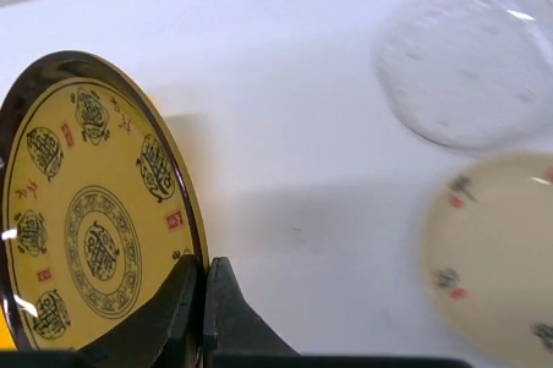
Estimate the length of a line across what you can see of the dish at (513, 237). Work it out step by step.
Real size ~ 14.7 cm
Edges: (512, 154), (512, 362)
Apparent size = 362 - 154 = 208 px
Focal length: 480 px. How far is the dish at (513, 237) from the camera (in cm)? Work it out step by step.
Depth = focal length * real size / apparent size = 480 * 14.7 / 208 = 33.9 cm
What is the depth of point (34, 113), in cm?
16.3
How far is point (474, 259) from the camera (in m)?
0.343
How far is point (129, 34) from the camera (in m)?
0.473
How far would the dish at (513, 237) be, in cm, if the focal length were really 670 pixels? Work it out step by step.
Depth = focal length * real size / apparent size = 670 * 14.7 / 208 = 47.4 cm
